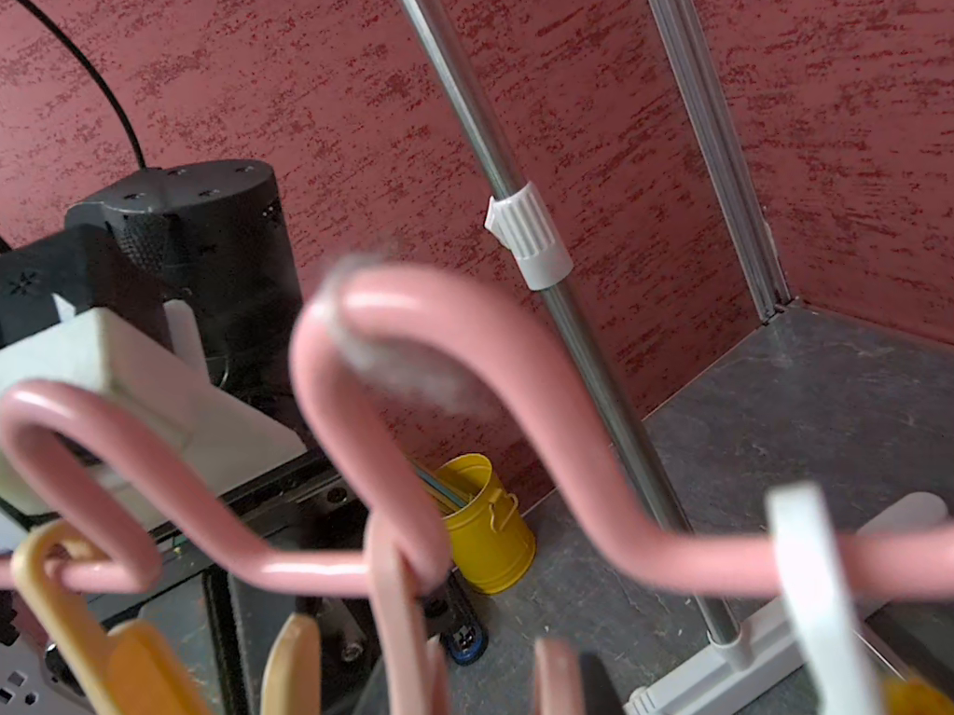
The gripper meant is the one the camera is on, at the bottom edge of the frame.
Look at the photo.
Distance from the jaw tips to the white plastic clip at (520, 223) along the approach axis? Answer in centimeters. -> 25.4 centimeters.
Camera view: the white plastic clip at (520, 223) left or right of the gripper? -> Right.
